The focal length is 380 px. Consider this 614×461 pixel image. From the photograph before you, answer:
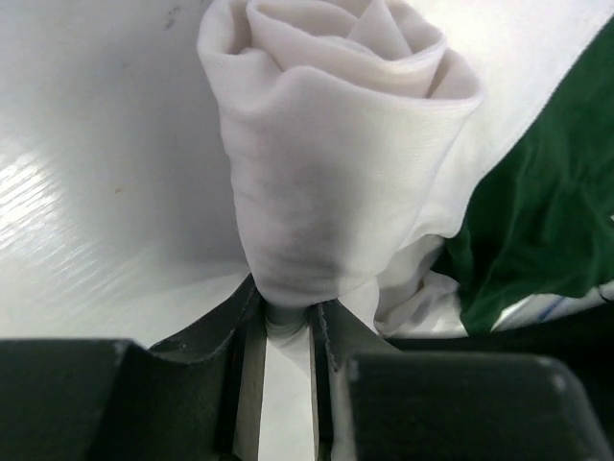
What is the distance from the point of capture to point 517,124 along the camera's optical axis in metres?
0.162

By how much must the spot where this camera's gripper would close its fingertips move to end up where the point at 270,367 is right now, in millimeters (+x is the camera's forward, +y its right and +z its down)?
(60, -14, 57)

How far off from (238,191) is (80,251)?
0.170ft

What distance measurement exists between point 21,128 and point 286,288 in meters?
0.077

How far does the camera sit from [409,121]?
0.272ft

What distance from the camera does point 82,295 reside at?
0.119 metres

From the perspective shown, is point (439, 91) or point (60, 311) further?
point (60, 311)

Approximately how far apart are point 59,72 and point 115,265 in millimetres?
59

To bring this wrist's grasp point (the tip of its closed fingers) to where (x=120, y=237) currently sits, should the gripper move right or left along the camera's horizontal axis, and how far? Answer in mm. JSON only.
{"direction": "left", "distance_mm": 50}

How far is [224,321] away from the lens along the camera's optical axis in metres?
0.091

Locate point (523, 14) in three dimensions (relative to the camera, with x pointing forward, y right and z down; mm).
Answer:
(134, 79, -79)

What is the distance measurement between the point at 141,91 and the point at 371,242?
0.072m

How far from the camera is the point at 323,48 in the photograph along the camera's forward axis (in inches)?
3.24

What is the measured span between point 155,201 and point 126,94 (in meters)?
0.032

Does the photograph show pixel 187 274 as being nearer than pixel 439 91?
No

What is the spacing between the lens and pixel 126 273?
122 millimetres

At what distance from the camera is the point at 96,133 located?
0.303 feet

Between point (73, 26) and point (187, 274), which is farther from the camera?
point (187, 274)

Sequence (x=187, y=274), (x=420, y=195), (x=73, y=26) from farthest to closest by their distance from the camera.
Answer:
1. (x=187, y=274)
2. (x=420, y=195)
3. (x=73, y=26)

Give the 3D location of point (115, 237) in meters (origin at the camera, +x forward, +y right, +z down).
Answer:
(0.113, -0.057, 0.001)

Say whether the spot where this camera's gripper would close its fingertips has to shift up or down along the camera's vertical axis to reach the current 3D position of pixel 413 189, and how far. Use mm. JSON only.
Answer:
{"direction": "up", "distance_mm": 29}

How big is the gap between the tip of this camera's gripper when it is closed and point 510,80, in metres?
0.119

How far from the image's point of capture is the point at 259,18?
0.276ft

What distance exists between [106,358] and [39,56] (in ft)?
0.249

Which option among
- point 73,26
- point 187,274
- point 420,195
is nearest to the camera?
point 73,26

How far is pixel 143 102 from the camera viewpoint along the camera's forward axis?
0.307 ft

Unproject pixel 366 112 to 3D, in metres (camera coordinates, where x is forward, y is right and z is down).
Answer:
(0.081, 0.013, -0.026)
